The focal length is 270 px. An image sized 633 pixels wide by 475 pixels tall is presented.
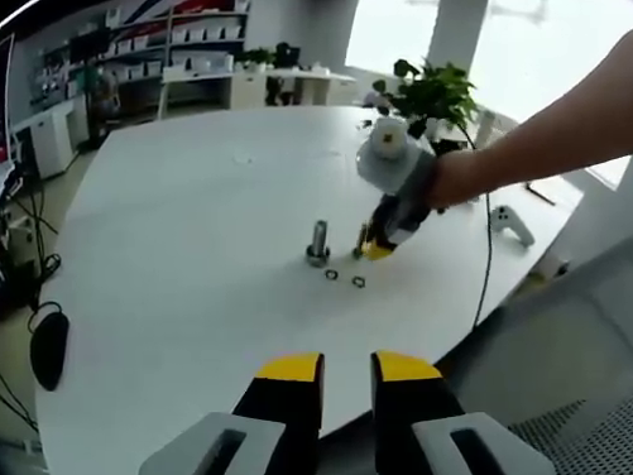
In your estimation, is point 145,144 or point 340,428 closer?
point 340,428

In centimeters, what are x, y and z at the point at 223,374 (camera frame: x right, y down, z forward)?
(-10.2, 14.4, 24.6)

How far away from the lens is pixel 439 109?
0.818m

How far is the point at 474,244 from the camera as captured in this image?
474 mm

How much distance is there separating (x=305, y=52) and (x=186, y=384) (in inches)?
231.78

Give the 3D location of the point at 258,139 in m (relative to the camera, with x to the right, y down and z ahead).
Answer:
(-0.181, -0.294, 0.763)

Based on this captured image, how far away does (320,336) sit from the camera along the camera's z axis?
0.981ft

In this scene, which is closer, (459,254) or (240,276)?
(240,276)

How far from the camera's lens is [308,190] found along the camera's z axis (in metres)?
0.555

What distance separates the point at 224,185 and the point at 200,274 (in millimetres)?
251

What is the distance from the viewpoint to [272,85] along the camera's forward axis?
345.1 cm

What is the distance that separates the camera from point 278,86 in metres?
3.509

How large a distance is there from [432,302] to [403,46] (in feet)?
12.440

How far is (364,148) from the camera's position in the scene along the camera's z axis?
27.3 centimetres

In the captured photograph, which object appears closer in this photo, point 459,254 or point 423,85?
point 459,254

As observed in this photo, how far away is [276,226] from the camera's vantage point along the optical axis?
17.68 inches

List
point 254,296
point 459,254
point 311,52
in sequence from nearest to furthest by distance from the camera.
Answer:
point 254,296 < point 459,254 < point 311,52

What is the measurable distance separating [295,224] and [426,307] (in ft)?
0.831

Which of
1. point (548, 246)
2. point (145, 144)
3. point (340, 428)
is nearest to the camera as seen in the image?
point (340, 428)

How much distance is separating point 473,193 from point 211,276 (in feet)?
1.138

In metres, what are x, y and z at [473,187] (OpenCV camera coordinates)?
(0.169, -0.055, 0.251)

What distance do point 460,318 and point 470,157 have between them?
22.5 centimetres

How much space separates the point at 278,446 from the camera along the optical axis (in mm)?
52
